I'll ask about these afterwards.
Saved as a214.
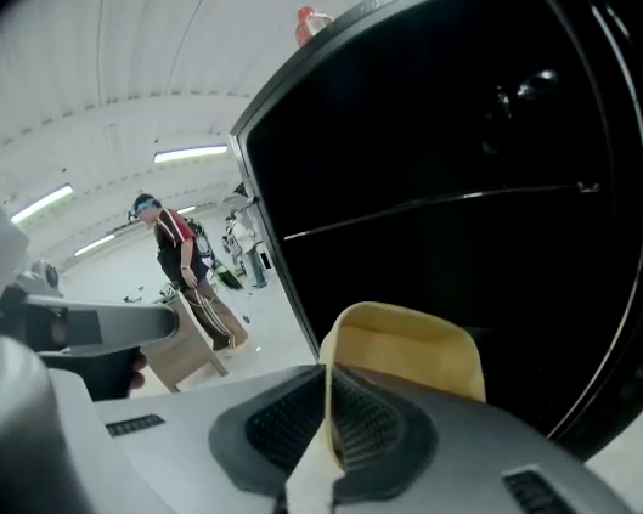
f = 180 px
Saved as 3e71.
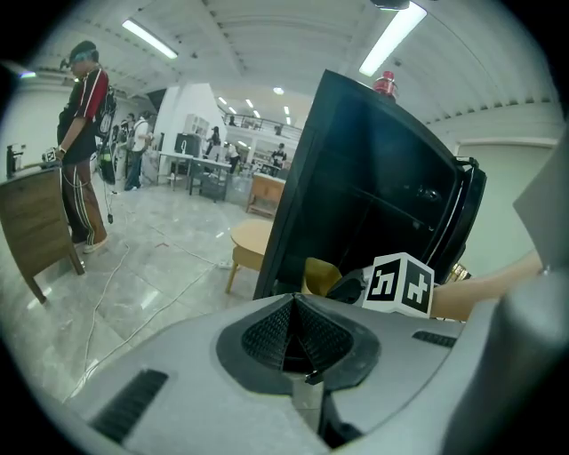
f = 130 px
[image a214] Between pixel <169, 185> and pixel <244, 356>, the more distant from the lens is pixel <169, 185>.
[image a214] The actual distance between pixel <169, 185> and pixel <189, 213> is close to 1.46 m.
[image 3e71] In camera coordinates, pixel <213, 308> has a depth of 0.72 m.
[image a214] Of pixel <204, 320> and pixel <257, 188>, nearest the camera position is pixel <257, 188>.
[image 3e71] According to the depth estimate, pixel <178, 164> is 2.26 m from the camera.
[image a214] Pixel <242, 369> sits 1.25 m from the camera.
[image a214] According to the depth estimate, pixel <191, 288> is 1.28 m from the camera.
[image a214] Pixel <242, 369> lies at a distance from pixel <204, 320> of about 0.52 m.
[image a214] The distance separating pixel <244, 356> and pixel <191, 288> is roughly 0.72 m.
